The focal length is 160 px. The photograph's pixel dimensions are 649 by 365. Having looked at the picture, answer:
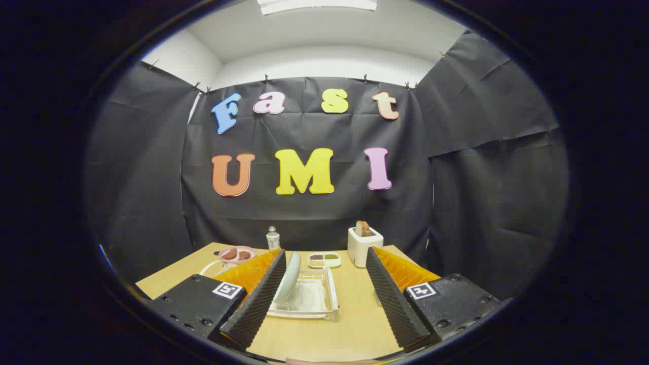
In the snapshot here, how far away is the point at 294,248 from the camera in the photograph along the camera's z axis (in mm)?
916

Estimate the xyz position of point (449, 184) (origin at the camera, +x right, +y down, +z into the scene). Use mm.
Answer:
(727, -14, 785)

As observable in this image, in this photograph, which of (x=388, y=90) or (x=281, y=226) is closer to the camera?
(x=281, y=226)

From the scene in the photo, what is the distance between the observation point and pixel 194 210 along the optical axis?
2.648 ft

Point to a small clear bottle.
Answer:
[273,238]

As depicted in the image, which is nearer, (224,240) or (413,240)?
(224,240)

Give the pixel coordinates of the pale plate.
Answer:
[290,277]

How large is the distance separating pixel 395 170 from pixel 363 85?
0.81 m

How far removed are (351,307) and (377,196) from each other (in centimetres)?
76.7

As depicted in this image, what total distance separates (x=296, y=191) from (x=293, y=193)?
2.5cm

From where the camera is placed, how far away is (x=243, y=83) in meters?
0.94

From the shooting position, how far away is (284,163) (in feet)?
3.10

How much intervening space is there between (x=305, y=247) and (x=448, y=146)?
1124 millimetres

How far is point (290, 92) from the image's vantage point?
0.97m

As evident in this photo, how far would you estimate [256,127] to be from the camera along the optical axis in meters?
0.93

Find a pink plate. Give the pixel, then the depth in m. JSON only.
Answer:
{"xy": [237, 253], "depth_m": 0.683}

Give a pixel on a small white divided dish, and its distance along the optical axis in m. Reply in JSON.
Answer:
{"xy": [324, 260], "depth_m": 0.696}

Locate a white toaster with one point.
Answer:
(364, 247)

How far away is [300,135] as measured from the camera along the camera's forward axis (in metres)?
0.96

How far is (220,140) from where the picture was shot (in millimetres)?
891

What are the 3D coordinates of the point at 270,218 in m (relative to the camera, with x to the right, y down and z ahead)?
(-0.350, 0.215, 0.916)

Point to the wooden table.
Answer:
(354, 324)
